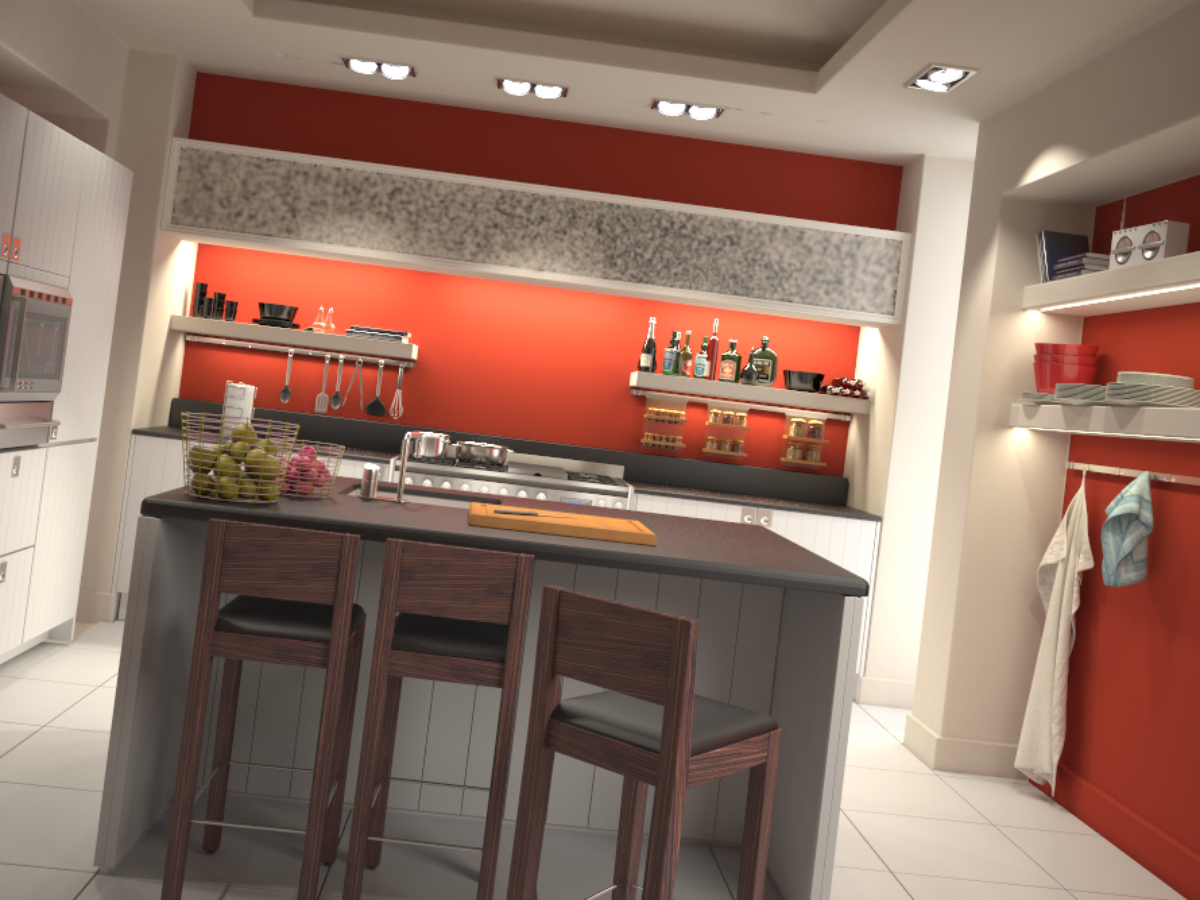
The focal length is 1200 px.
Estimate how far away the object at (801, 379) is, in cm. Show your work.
Edges: (784, 378), (822, 383)
Actual size ≈ 23.0 cm
Apparent size = sqrt((822 - 784)^2 + (383 - 378)^2) = 38 px
Distance from the camera = focal length * actual size / apparent size = 1200 * 23.0 / 38 = 726.3 cm
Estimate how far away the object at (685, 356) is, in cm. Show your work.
Edges: (686, 330), (686, 377)
Actual size ≈ 27.6 cm
Apparent size = 377 - 330 = 47 px
Distance from the camera = focal length * actual size / apparent size = 1200 * 27.6 / 47 = 704.7 cm
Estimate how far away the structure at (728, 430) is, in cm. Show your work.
Edges: (726, 401), (726, 459)
Actual size ≈ 34.8 cm
Apparent size = 459 - 401 = 58 px
Distance from the camera = focal length * actual size / apparent size = 1200 * 34.8 / 58 = 720.0 cm
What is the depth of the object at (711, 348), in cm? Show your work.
Edges: (714, 318), (714, 380)
Actual size ≈ 36.2 cm
Apparent size = 380 - 318 = 62 px
Distance from the camera = focal length * actual size / apparent size = 1200 * 36.2 / 62 = 700.6 cm
